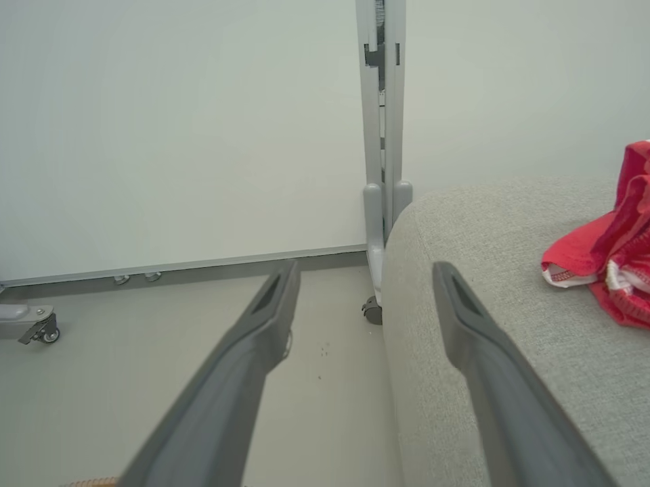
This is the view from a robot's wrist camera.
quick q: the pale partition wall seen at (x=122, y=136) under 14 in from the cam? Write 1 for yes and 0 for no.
0
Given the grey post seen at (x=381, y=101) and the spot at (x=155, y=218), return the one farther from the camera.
The more distant is the spot at (x=155, y=218).
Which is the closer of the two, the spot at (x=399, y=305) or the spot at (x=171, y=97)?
The spot at (x=399, y=305), I think.
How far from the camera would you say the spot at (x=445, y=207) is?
Its depth is about 15.8 in.
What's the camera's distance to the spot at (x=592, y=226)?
9.5 in, roughly.
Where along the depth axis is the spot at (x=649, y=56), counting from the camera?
Looks like 22.3 in.
